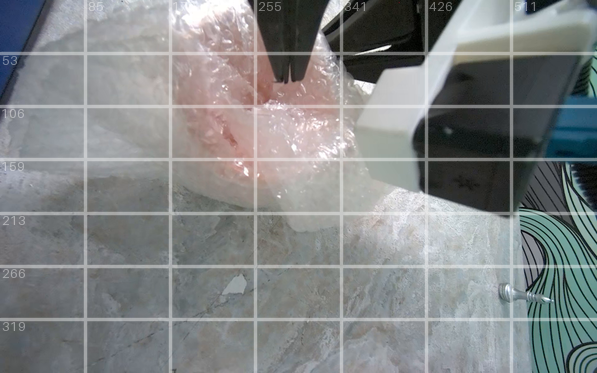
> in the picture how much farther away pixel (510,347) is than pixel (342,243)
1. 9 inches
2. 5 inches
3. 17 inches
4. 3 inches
2
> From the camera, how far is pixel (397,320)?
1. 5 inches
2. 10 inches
2
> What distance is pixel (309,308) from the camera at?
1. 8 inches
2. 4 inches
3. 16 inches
1
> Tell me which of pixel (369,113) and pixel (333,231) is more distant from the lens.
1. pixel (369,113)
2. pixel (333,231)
2
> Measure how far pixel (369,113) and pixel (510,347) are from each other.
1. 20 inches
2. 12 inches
1
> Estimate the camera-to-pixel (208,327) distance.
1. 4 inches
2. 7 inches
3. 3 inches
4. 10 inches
2
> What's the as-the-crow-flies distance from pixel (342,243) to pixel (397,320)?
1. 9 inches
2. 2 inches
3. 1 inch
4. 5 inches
4
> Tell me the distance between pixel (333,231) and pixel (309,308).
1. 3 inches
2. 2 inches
1
